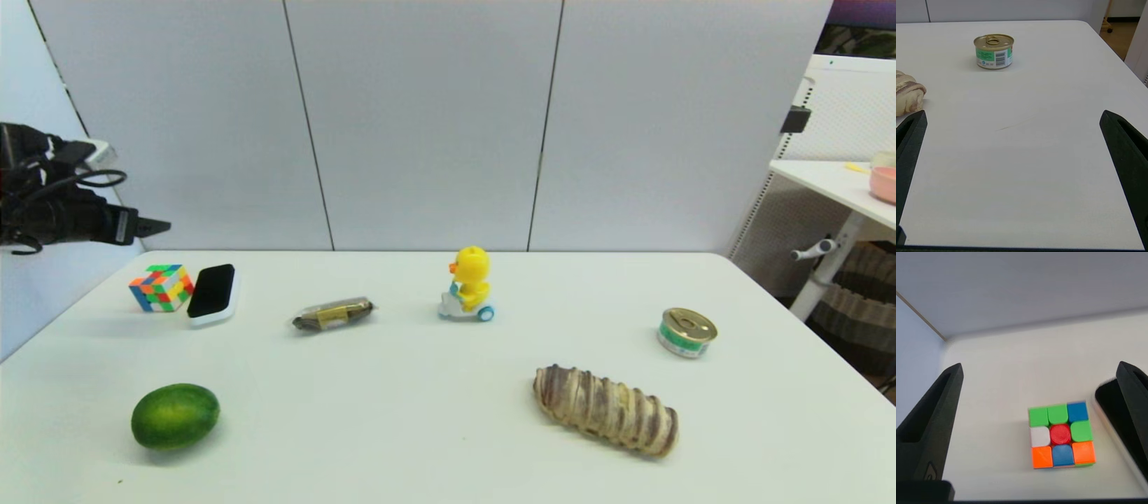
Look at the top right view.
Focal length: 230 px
* **the tin can at (993, 51) width across:** 6.3 cm.
